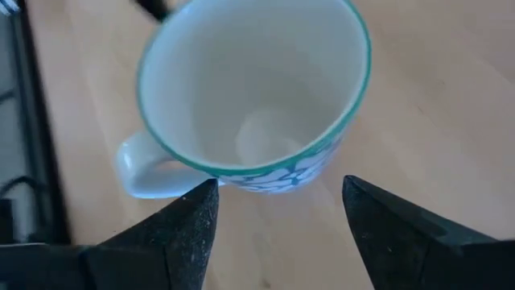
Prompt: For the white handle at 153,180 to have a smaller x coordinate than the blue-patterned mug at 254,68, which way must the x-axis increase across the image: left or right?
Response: right

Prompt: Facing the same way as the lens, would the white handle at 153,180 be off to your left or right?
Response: left

